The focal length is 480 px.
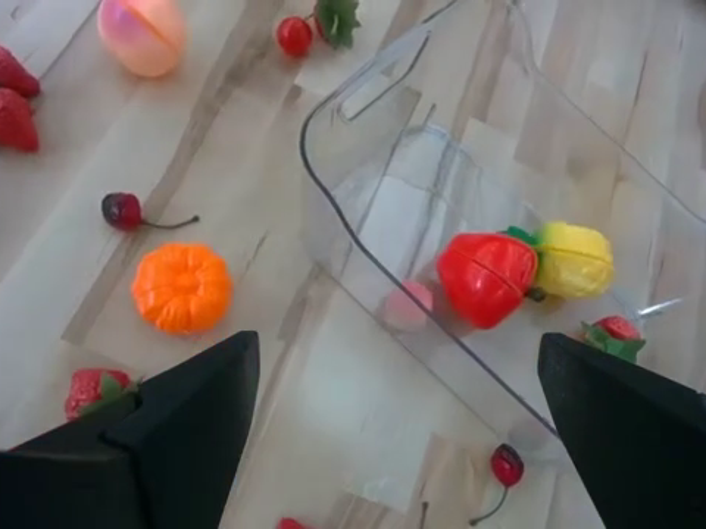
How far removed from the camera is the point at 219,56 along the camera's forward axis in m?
0.343

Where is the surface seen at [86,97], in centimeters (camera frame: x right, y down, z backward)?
(-17.4, -10.9, -31.1)

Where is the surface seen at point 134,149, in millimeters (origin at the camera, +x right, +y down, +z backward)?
(-140, -74, -307)

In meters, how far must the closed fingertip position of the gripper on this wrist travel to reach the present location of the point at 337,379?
0.188

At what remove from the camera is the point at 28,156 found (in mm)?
291

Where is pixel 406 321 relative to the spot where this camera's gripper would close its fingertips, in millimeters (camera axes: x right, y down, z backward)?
(22, 15, -189)

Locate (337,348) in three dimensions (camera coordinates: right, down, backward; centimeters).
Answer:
(-0.9, 5.3, -29.6)

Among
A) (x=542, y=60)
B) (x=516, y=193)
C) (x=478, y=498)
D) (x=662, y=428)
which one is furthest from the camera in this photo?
(x=542, y=60)

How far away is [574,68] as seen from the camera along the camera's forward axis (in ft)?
1.369

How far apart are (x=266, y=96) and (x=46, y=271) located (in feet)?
0.597

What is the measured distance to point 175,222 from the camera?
0.978 ft

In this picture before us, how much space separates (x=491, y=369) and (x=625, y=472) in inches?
9.52

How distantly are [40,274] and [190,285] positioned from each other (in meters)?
0.095

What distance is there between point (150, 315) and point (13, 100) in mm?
152

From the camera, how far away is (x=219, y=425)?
8.2cm

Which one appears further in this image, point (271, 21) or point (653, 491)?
point (271, 21)

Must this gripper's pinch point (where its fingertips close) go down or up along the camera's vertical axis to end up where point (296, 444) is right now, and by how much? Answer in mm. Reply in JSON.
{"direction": "down", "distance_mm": 84}

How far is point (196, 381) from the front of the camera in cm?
7.8

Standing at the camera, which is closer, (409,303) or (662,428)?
(662,428)

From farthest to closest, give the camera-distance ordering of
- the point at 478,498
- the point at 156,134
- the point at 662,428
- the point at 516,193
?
the point at 516,193 > the point at 156,134 > the point at 478,498 > the point at 662,428

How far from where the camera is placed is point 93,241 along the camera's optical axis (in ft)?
0.931

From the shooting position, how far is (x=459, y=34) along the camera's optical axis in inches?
15.77

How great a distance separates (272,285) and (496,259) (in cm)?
13.7

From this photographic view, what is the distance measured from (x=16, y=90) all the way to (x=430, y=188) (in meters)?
0.271

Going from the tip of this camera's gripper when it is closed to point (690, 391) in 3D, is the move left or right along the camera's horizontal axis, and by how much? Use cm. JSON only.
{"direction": "right", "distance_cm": 4.3}

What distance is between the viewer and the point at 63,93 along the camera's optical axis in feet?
1.012

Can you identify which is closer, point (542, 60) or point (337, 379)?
point (337, 379)
